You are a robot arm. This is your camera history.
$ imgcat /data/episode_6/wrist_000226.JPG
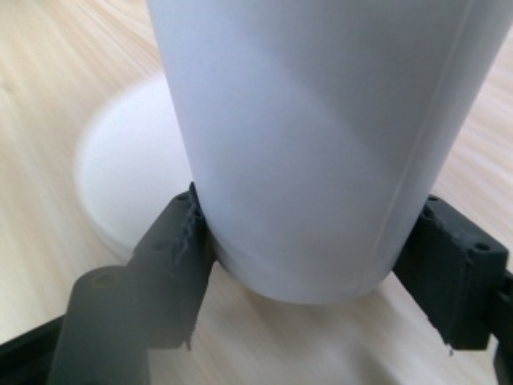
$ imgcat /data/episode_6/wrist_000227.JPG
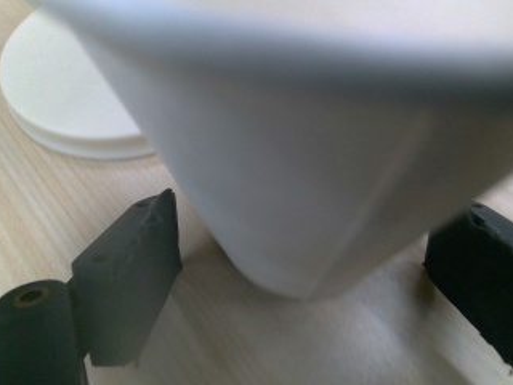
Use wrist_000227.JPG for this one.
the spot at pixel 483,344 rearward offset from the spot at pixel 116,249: 27 mm
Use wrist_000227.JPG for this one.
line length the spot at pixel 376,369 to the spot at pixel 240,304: 40 mm
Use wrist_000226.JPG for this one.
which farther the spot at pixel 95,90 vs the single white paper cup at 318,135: The spot at pixel 95,90
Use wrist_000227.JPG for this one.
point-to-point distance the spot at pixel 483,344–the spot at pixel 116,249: 97 mm
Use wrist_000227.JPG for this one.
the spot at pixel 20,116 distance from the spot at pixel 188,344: 102 mm
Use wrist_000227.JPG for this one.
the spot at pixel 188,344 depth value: 96 mm
